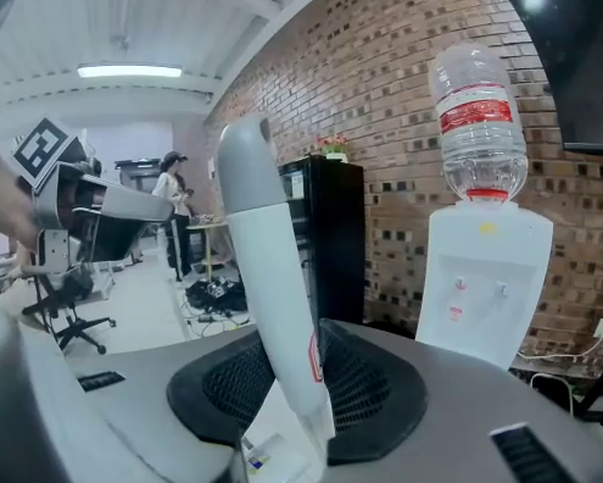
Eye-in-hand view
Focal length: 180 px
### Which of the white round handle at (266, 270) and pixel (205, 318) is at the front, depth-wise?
white round handle at (266, 270)

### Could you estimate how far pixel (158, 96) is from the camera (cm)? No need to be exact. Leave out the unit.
203

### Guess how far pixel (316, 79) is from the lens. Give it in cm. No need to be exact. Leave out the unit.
102

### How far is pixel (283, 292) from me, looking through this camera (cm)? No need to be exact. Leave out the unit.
8

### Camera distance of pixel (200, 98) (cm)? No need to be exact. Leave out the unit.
244

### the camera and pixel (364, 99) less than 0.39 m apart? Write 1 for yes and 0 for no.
0

